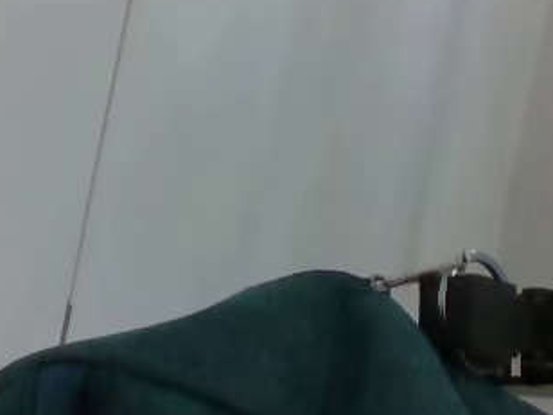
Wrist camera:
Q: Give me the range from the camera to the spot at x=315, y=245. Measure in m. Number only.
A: 1.00
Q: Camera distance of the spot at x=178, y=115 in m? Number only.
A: 0.72
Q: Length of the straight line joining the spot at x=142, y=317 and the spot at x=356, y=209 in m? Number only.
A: 0.40
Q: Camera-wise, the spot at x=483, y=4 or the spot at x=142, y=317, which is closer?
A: spot at x=142, y=317
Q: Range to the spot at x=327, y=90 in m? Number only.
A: 0.96
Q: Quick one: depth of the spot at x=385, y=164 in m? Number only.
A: 1.14
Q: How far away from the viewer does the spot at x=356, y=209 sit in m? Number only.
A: 1.08
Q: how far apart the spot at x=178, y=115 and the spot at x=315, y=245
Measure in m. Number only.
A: 0.31
